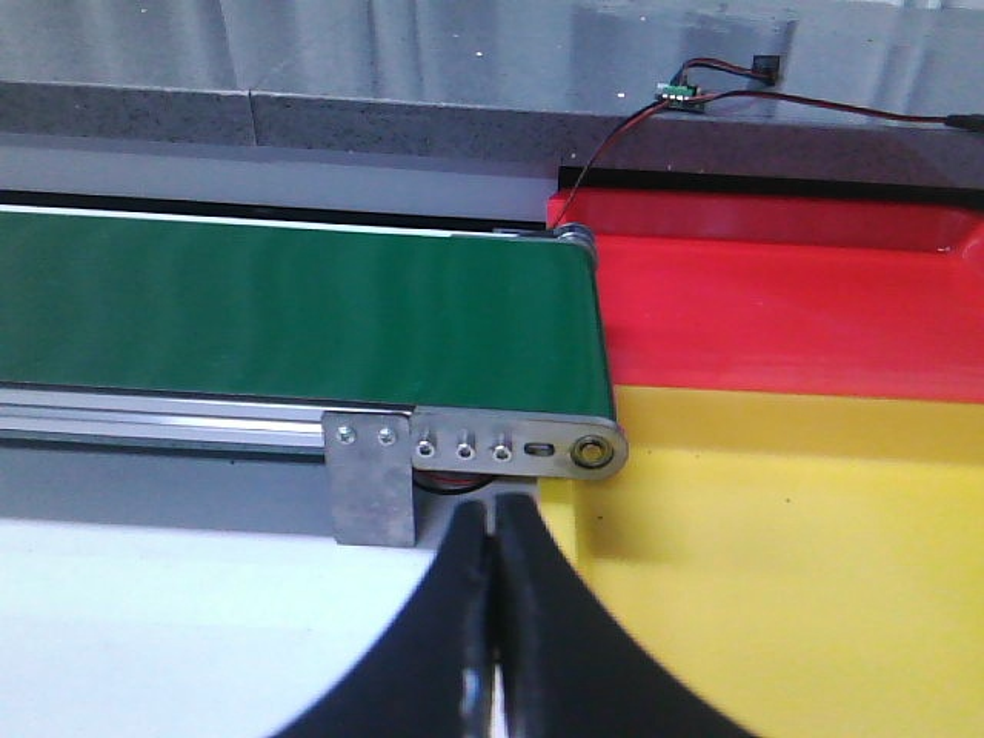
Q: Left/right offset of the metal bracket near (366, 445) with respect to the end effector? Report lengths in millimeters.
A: Left 49 millimetres.
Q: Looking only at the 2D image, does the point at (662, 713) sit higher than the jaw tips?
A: No.
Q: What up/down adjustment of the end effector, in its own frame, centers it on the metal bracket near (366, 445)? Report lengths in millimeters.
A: Down 65 millimetres.
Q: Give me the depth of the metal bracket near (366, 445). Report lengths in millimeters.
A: 291 millimetres.
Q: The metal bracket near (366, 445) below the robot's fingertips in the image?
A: No.
